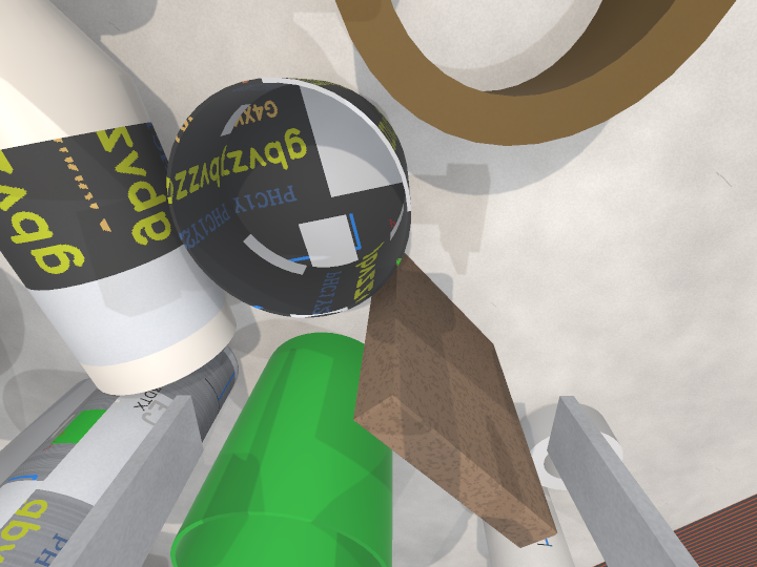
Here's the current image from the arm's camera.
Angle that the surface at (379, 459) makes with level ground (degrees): 88
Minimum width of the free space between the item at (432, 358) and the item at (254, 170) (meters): 0.005
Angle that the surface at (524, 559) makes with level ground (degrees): 90
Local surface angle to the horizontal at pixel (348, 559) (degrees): 89
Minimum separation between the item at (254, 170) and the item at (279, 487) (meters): 0.038
